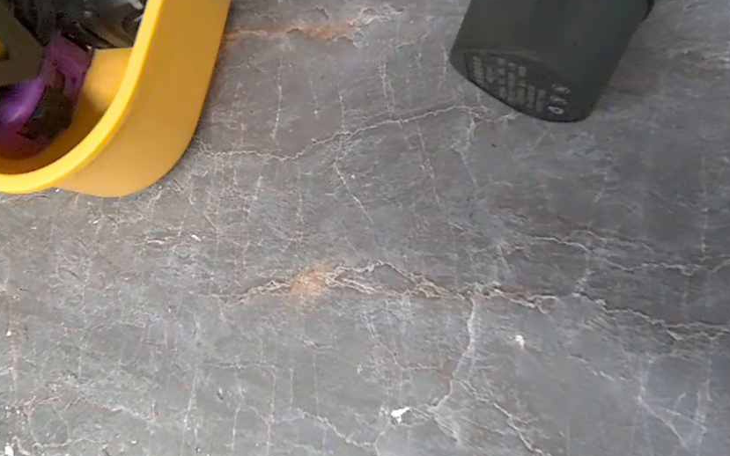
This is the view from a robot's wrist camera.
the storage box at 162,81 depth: 212 millimeters
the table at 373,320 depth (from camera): 225 millimeters
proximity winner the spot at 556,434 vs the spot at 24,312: the spot at 556,434
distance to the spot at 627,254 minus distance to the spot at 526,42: 31 millimeters
